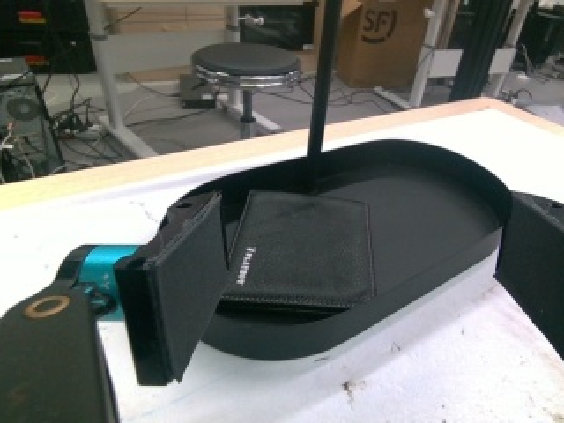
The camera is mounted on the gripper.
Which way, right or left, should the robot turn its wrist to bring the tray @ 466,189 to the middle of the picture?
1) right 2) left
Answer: 1)
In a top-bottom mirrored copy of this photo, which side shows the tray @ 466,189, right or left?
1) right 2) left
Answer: 1)
